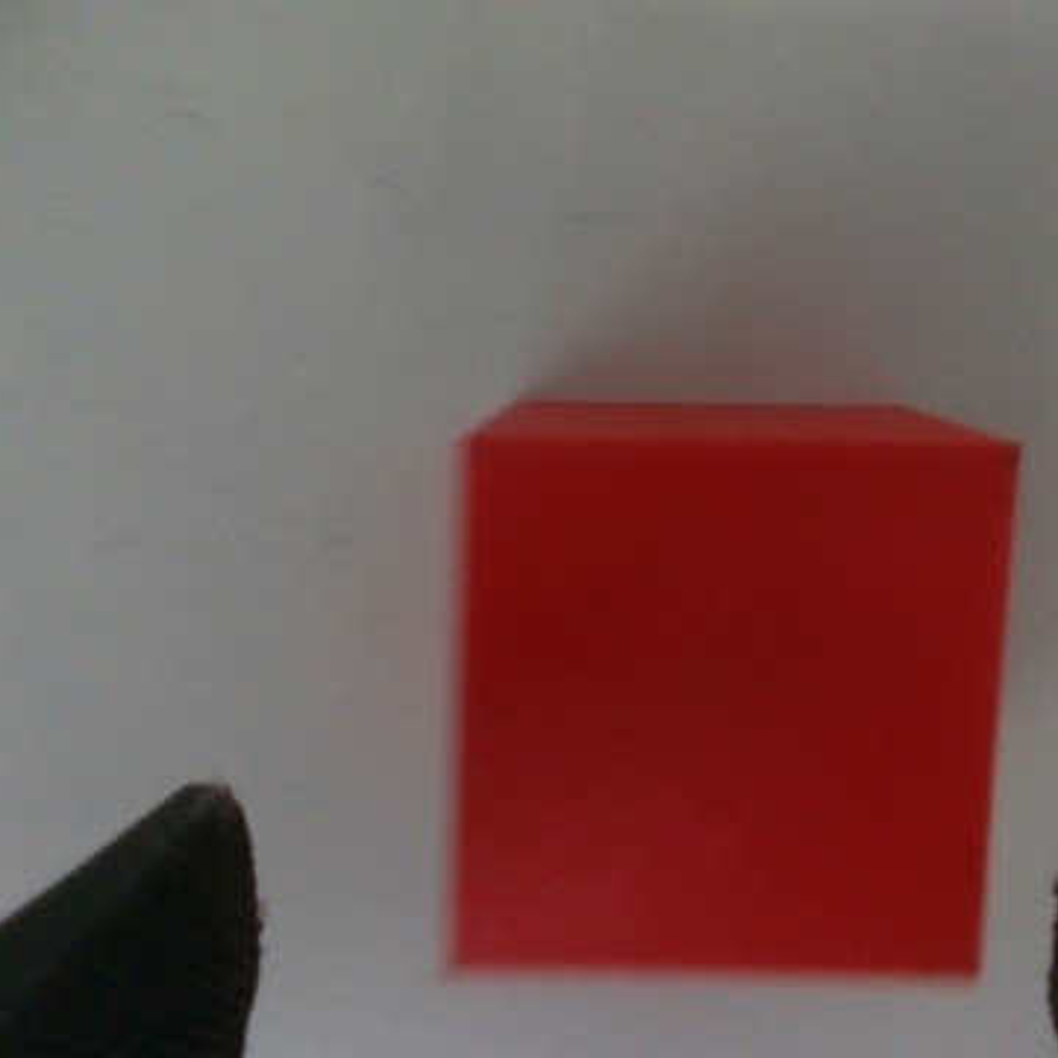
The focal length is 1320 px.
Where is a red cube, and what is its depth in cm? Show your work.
Position in the image: (736, 559)
Endpoints: (463, 682), (997, 695)
Apparent size = √((997 - 463)² + (695 - 682)²) = 534 px
Actual size ≈ 4.6 cm
Depth = focal length × actual size / apparent size = 1320 × 4.6 / 534 = 11.4 cm
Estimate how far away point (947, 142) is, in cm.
16.1
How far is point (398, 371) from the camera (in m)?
0.165
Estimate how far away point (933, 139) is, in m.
0.161
